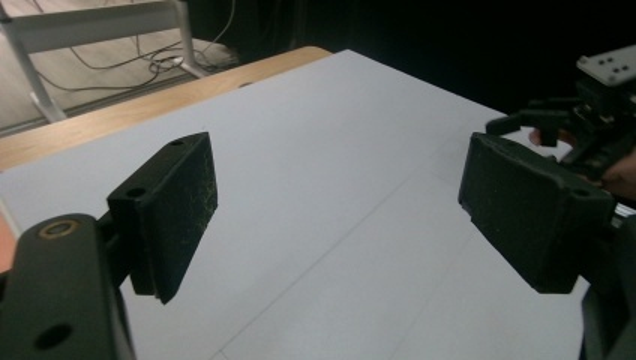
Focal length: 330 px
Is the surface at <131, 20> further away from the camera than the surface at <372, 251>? yep
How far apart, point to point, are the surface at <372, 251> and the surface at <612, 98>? 27.4 cm
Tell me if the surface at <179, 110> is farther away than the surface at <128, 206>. yep
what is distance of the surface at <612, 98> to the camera 31.1 cm
